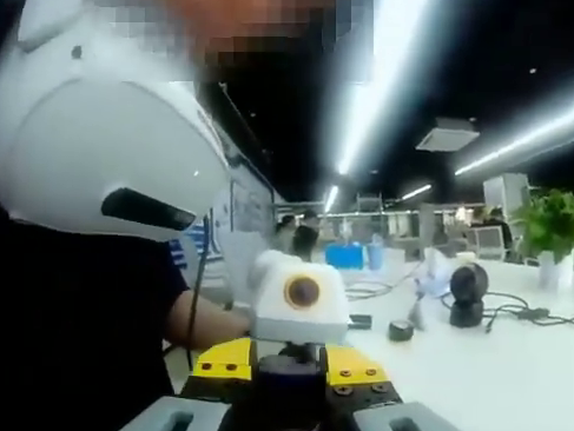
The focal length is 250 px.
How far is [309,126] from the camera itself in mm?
3539

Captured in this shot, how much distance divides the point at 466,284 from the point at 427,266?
0.333m

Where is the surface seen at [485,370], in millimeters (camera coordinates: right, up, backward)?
(284, -224, -221)

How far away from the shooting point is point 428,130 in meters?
3.130

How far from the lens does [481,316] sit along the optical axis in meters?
0.383

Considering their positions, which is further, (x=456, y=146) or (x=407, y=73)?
(x=456, y=146)

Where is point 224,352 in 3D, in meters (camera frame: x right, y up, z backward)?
(-0.027, -0.058, -0.092)

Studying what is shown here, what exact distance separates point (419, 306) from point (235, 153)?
3.503m

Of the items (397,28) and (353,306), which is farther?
(397,28)

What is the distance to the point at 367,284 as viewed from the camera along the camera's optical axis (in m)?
0.964

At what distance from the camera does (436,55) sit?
1755 mm

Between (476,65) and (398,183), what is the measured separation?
357.3cm

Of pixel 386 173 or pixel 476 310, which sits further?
pixel 386 173

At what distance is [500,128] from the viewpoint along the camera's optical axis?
2659mm

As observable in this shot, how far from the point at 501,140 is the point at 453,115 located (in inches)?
53.06

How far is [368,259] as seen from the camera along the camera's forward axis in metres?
1.381

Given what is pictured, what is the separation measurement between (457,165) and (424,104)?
2124 mm

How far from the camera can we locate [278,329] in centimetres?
17.1

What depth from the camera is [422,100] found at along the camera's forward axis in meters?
2.576

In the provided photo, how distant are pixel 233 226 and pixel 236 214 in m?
0.202

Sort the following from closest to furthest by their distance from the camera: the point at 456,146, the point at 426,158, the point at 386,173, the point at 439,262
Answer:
1. the point at 439,262
2. the point at 456,146
3. the point at 426,158
4. the point at 386,173

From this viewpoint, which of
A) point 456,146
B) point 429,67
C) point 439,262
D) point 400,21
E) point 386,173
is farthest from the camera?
point 386,173

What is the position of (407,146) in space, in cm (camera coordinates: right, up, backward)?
(212.7, 125.1, -397.4)
